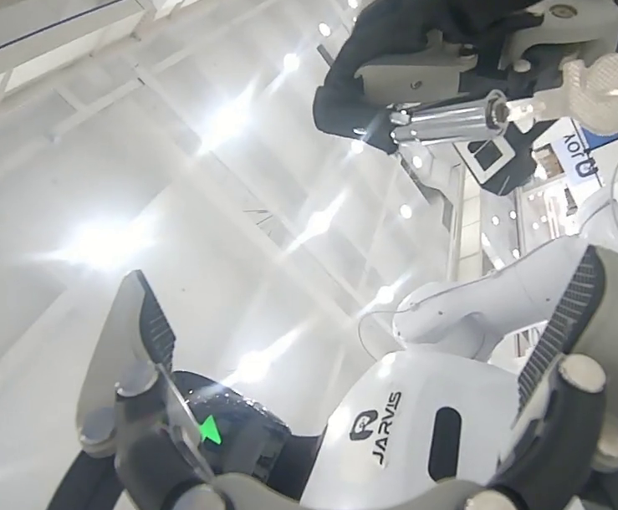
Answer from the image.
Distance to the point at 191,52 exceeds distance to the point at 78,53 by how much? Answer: 0.67 metres
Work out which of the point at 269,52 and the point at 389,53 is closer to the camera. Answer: The point at 389,53
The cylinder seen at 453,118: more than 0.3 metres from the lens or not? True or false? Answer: False
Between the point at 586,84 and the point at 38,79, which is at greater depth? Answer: The point at 38,79
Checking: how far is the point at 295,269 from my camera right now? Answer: 4.27 metres
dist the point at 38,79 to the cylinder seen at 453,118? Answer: 4.21 metres
